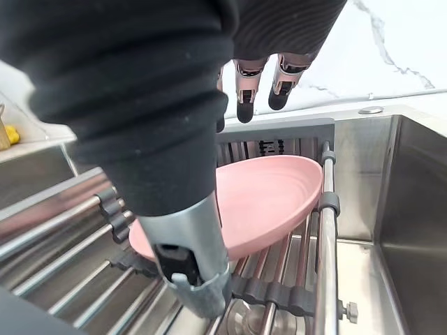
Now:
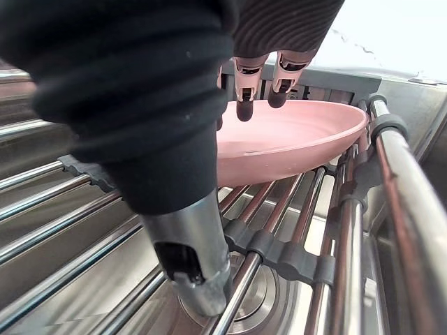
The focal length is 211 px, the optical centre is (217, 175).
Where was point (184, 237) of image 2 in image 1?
moved
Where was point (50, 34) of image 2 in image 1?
on the gripper
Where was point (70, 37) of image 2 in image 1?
on the gripper
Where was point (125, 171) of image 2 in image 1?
on the gripper
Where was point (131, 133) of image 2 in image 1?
on the gripper
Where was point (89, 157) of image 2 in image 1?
on the gripper
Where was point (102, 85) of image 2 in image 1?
on the gripper
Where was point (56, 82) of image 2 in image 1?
on the gripper
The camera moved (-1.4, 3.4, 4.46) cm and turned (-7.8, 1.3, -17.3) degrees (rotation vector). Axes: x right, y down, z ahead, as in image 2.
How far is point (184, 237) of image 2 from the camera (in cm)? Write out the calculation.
Same point in image 1: it moved, so can't triangulate
Estimated depth ≈ 5.4 cm
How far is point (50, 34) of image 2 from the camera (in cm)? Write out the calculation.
Same point in image 1: it moves with the camera, so can't triangulate
Estimated depth ≈ 3.3 cm
